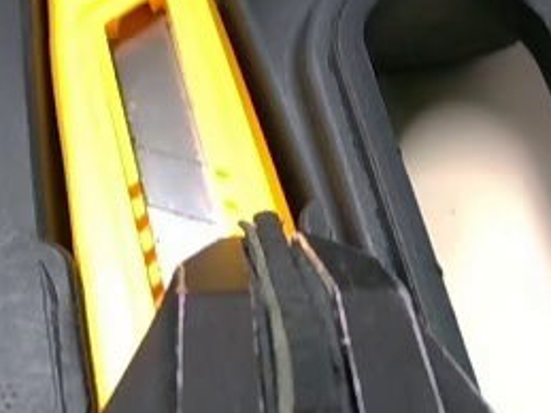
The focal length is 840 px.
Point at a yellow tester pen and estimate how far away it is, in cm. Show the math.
Location: (162, 143)
Edge pixels: (67, 170), (262, 138)
Size in pixels = √((262 − 67)² + (170 − 138)²) = 198 px
Real size ≈ 2.5 cm
Depth = focal length × real size / size in pixels = 840 × 2.5 / 198 = 10.6 cm
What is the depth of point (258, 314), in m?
0.07
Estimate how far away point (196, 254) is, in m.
0.09
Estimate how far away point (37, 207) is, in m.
0.10
